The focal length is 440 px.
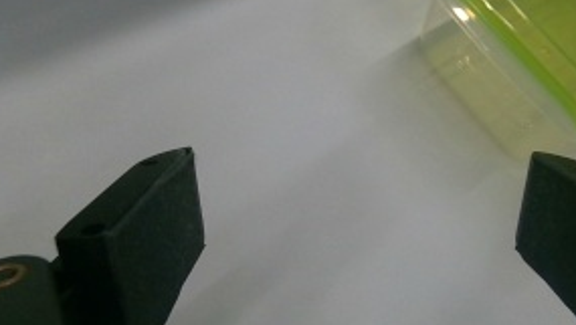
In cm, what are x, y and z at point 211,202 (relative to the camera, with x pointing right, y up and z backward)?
(-2.7, -1.4, -15.7)

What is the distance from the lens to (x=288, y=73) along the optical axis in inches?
7.47

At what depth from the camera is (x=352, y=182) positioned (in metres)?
0.171

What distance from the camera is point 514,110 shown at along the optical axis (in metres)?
0.204

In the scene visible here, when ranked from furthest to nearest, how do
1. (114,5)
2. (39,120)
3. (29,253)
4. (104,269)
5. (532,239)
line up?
1. (114,5)
2. (39,120)
3. (29,253)
4. (532,239)
5. (104,269)

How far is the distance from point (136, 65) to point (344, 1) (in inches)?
4.04

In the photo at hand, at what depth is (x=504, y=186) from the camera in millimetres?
183

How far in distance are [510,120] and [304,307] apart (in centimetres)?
13.4

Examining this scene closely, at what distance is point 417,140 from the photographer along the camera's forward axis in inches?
7.32

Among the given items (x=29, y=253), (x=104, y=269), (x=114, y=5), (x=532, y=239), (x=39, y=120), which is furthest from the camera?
(x=114, y=5)

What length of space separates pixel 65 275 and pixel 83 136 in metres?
0.098

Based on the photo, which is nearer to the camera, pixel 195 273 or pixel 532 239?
pixel 532 239

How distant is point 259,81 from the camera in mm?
185

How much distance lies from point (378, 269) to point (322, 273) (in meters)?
0.021

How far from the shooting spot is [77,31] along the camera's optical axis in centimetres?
18.1

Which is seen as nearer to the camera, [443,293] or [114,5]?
[443,293]

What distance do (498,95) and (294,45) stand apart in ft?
0.332

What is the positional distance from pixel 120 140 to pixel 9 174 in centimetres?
3.5

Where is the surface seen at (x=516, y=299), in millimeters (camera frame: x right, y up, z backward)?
(89, -53, -159)

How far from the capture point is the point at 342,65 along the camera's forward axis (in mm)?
197

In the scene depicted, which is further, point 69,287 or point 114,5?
point 114,5

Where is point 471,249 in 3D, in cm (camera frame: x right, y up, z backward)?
(7.3, -3.4, -16.6)

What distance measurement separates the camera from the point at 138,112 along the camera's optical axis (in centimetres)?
16.9
